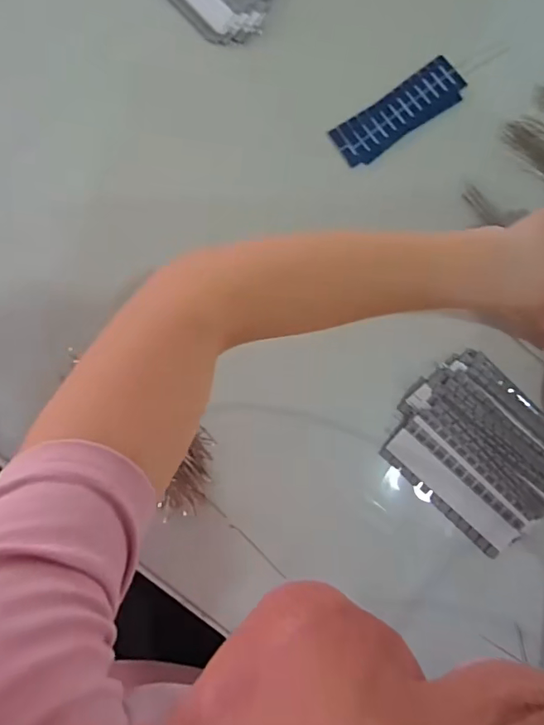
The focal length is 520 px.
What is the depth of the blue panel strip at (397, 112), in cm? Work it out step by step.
Endpoints: (340, 153), (458, 72)
True span ≈ 12.8 cm
Apparent span = √((458 - 340)² + (153 - 72)²) = 143 px
Depth = focal length × true span / apparent span = 520 × 12.8 / 143 = 46.5 cm
